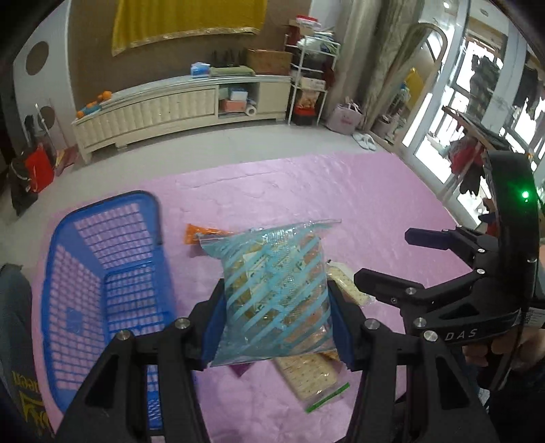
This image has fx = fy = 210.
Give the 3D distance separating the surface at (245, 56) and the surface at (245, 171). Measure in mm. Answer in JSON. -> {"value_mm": 1358}
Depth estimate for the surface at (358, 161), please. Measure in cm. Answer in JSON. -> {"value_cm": 50.6}
